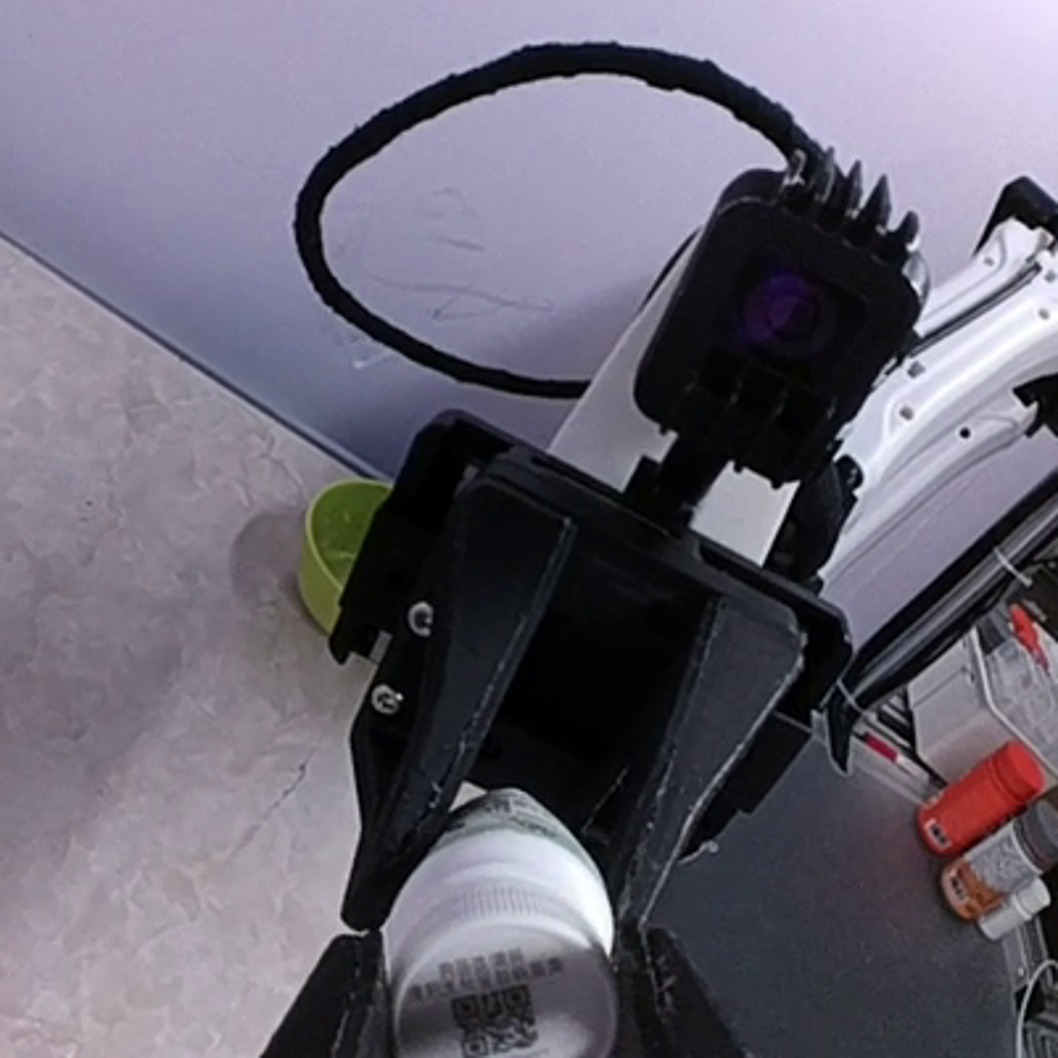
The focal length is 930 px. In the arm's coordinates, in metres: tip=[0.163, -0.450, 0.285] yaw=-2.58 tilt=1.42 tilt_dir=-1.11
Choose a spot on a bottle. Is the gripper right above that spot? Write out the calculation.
Bottle: at (499, 930)
Going straight down, the gripper lands at: (499, 972)
Offset right in the picture ≈ -0.006 m
Offset up in the picture ≈ -0.001 m
Picture right, in the arm's axes = (cos(yaw), sin(yaw)) = (cos(-2.58), sin(-2.58)) = (-0.846, -0.533)
Picture up, in the arm's axes = (-sin(yaw), cos(yaw)) = (0.533, -0.846)
Move = offset right × picture right + offset up × picture up = -0.006 × (-0.846, -0.533) + (-0.001) × (0.533, -0.846) = (0.005, 0.004) m
Goal = tip + move = (0.163, -0.450) + (0.005, 0.004) = (0.168, -0.446) m
Distance to move = √(0.005² + 0.004²) = 0.006 m
Lined up (within 0.02 m)? 0.006 < 0.02, so yes
